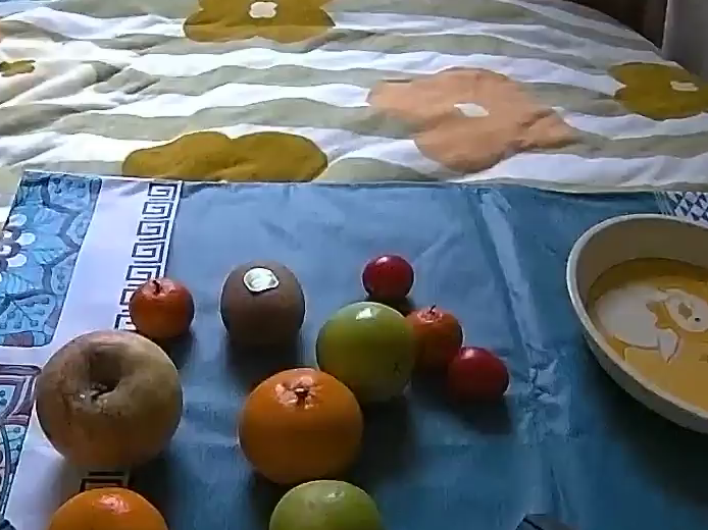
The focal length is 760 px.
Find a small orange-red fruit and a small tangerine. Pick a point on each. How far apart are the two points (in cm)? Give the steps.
Small orange-red fruit: pixel (435, 337), depth ≈ 42.9 cm
Small tangerine: pixel (163, 310), depth ≈ 45.1 cm
Offset across the image ≈ 15.8 cm
Depth offset = 45.1 - 42.9 = 2.2 cm
Distance = √(offset across the image² + depth offset²) = √(15.8² + 2.2²) = 16.0 cm
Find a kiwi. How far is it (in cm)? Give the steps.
Position in the image: (264, 306)
Edges: (220, 309), (305, 309)
Apparent size = 305 - 220 = 85 px
Physical size ≈ 4.9 cm
Distance = focal length · physical size / apparent size = 760 · 4.9 / 85 = 43.8 cm
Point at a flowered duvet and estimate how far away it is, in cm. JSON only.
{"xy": [177, 94], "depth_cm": 109.1}
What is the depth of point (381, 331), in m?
0.403
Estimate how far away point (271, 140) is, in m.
0.967
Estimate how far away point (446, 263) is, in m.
0.512
